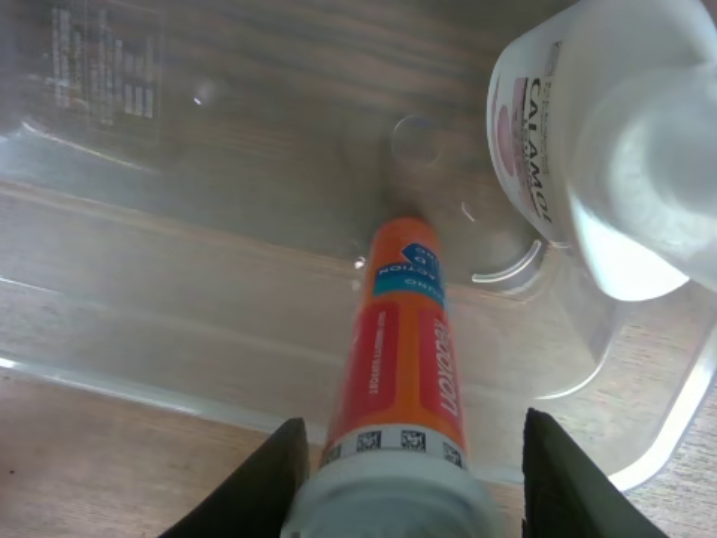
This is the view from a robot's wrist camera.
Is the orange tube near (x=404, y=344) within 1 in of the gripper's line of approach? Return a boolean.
true
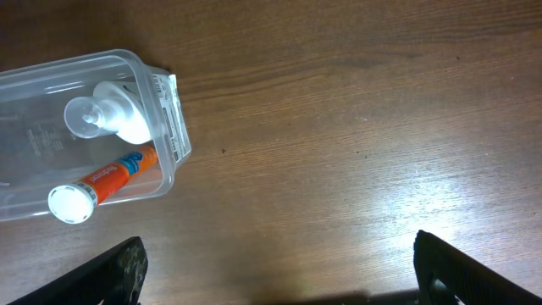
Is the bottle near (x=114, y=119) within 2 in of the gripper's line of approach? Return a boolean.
false
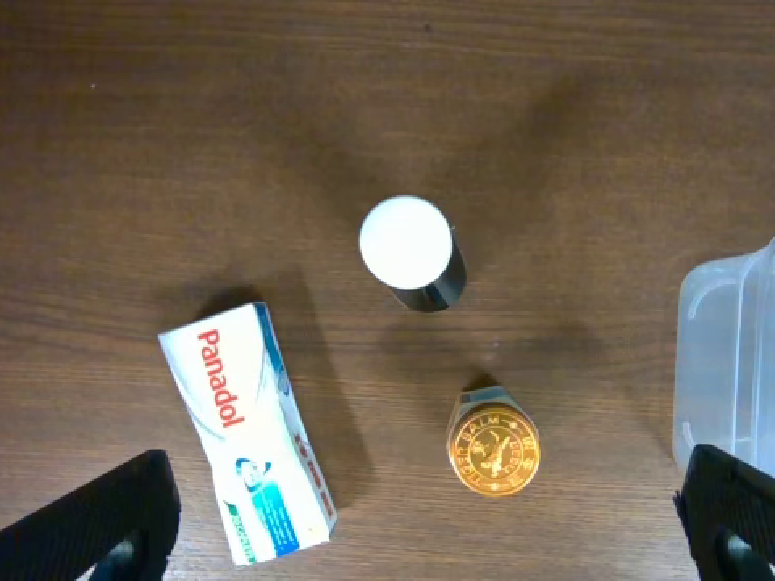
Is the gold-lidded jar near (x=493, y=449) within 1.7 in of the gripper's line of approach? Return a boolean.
false
